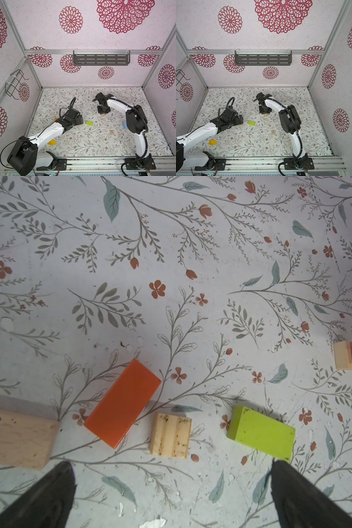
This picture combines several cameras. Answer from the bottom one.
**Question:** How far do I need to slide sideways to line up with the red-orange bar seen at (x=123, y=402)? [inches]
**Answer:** left: 1.5

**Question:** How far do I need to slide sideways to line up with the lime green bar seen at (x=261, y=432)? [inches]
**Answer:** right: 3.1

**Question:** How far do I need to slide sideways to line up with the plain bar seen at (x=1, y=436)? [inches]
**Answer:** left: 4.5

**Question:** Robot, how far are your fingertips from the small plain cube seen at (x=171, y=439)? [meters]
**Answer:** 0.077

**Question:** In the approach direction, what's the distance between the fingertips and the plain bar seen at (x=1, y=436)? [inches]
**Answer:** 1.7

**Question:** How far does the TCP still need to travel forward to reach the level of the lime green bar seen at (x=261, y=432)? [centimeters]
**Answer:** 7.8

